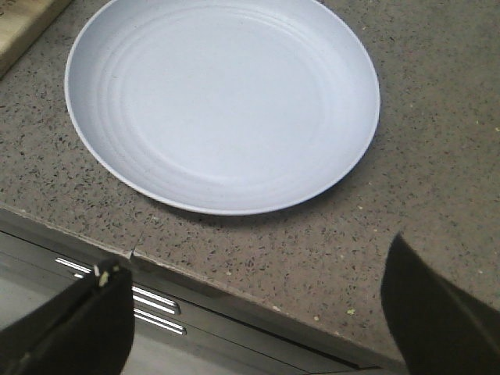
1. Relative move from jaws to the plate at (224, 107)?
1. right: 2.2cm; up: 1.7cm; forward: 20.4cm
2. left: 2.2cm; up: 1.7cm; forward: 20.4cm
2
